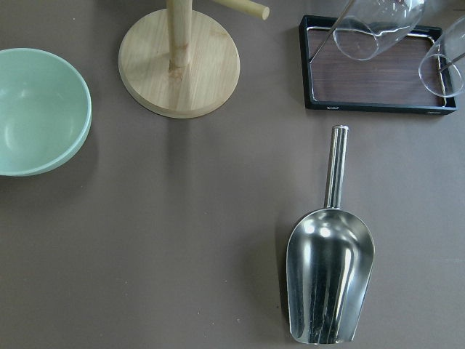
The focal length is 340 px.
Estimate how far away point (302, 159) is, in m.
0.419
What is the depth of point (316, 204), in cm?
40.8
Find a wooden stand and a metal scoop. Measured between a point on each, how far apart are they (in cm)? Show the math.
Wooden stand: pixel (178, 59), depth ≈ 39.7 cm
Metal scoop: pixel (330, 246), depth ≈ 37.3 cm
Gap in the image plane ≈ 27.6 cm
Depth gap = 39.7 - 37.3 = 2.4 cm
Straight-line distance = sqrt(gap in the image plane^2 + depth gap^2) = sqrt(27.6^2 + 2.4^2) = 27.7 cm
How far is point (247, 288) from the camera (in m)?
0.371
